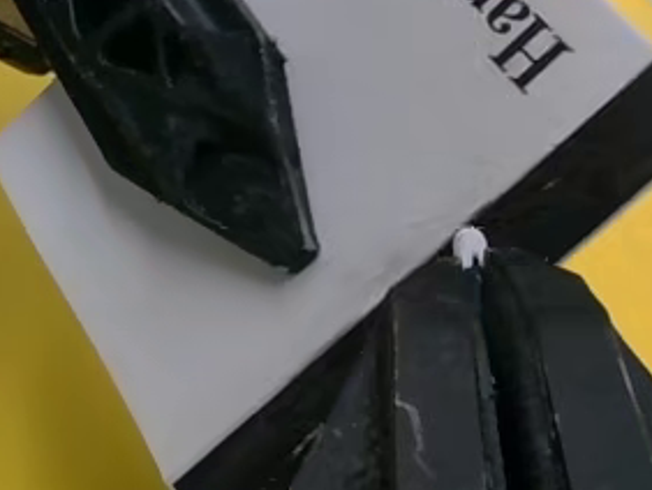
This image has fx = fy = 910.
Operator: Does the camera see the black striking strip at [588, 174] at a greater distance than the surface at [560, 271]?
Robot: yes
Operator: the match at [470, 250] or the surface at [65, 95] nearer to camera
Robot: the match at [470, 250]
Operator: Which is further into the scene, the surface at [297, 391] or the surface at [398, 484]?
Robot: the surface at [297, 391]
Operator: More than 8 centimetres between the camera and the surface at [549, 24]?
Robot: yes
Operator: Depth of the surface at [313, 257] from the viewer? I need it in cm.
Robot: 12.4 centimetres
